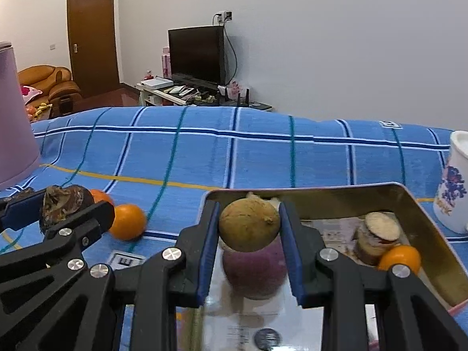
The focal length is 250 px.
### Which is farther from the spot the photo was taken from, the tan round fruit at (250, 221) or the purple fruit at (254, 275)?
The purple fruit.

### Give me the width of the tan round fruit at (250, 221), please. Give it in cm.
About 2.9 cm.

